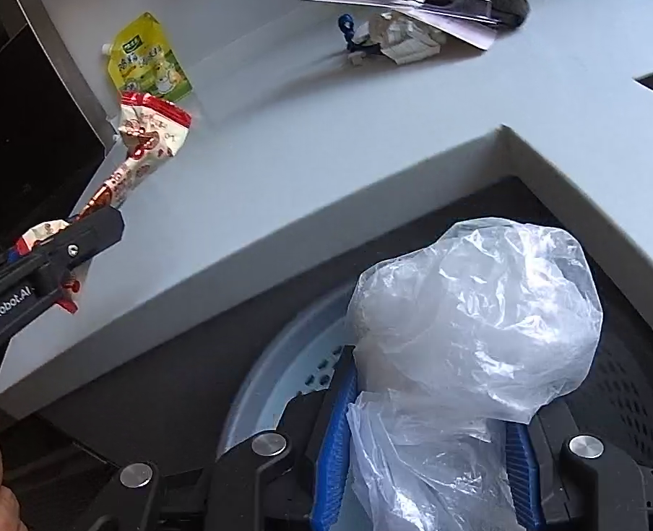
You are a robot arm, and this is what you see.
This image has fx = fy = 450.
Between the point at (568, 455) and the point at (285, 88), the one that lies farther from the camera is the point at (285, 88).
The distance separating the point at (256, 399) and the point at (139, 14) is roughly 0.70 m.
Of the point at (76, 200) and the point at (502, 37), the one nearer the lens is the point at (502, 37).
